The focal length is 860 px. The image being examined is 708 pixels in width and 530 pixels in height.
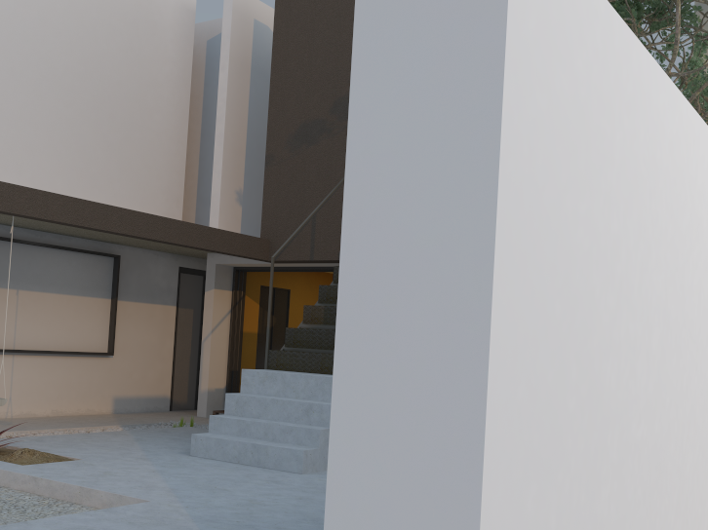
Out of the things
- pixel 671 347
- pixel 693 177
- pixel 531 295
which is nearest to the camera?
pixel 531 295

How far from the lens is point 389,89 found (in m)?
2.50

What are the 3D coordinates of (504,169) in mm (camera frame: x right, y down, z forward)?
(400, -254, 2321)

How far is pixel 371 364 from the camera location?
7.98 feet

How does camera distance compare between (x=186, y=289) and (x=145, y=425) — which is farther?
(x=186, y=289)

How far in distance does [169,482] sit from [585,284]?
3.72 meters

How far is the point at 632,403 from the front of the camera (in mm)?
3417

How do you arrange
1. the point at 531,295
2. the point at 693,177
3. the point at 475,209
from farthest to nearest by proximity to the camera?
the point at 693,177
the point at 531,295
the point at 475,209

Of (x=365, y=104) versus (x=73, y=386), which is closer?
(x=365, y=104)

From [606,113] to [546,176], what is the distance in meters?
0.64

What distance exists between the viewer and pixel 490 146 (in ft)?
7.59

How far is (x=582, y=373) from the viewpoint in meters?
2.89

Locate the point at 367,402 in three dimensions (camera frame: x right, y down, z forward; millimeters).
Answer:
(37, 392, 2425)

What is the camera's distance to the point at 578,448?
2865mm

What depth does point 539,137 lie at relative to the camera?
2.54m

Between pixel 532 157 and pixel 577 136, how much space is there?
40 cm

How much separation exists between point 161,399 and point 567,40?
9.86 meters

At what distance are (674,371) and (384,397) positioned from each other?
2.14 meters

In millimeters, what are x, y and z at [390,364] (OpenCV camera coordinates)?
(102, 280, 2400)

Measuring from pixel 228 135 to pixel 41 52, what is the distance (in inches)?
103

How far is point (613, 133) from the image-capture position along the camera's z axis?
10.4 feet

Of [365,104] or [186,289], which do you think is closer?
[365,104]

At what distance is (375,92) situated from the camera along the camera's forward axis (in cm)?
253
